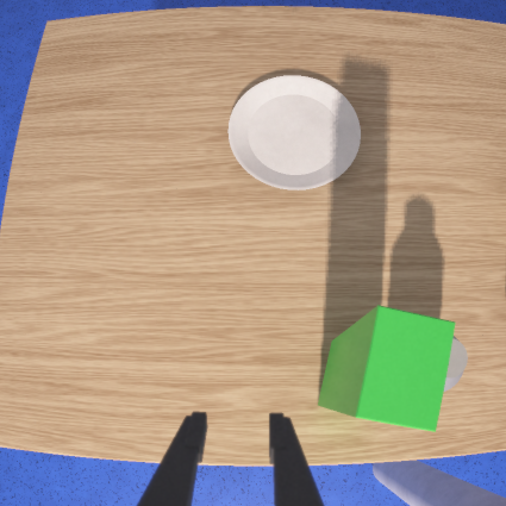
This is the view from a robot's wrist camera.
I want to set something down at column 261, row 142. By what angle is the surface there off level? Approx. 0 degrees
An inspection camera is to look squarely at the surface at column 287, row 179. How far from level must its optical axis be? Approx. 67 degrees
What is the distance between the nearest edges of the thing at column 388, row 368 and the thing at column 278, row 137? Approx. 147mm
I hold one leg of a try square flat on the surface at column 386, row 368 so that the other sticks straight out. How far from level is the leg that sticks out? Approx. 90 degrees
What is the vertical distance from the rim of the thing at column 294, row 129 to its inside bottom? Approx. 8mm
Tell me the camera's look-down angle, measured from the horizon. Approx. 74 degrees
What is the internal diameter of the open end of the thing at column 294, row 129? Approx. 132mm
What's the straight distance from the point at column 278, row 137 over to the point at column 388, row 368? Approx. 318mm
